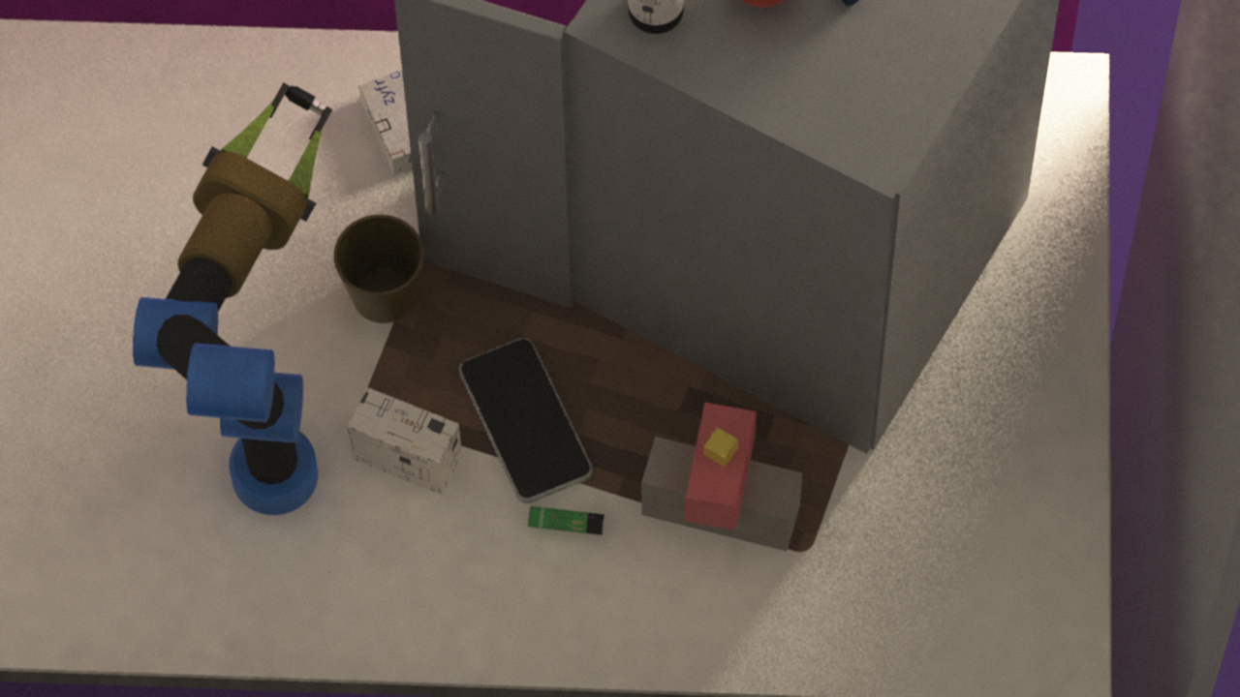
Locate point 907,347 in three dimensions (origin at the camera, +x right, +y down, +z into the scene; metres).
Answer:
(0.245, -0.001, 4.005)

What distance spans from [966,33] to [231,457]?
78.7 cm

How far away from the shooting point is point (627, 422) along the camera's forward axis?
13.498 ft

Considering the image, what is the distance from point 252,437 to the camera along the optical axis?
3948 mm

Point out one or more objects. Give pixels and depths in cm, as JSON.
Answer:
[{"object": "box", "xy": [404, 440], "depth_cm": 403.2}, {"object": "battery", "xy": [566, 520], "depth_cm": 405.6}]

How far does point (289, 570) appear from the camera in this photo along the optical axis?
405.8 centimetres

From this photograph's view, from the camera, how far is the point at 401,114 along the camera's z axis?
4.212 meters

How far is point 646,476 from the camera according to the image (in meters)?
4.015

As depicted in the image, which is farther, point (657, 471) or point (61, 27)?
point (61, 27)

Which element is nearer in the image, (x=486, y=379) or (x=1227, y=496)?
(x=1227, y=496)

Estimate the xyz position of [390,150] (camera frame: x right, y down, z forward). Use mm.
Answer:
(-205, -177, 4197)

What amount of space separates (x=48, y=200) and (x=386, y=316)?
13.07 inches

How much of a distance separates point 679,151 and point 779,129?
0.441ft

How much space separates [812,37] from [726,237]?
236 millimetres

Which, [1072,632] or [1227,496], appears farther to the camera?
[1072,632]

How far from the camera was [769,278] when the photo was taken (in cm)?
389.9

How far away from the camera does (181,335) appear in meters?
3.824

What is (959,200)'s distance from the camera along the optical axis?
3899 mm
